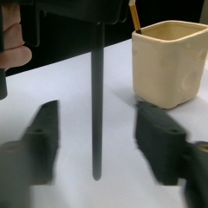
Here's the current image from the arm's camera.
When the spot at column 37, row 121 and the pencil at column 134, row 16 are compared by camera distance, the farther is the pencil at column 134, row 16.
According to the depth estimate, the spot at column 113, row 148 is 250 millimeters from the camera.
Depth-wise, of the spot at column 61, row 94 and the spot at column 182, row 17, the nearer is the spot at column 61, row 94.
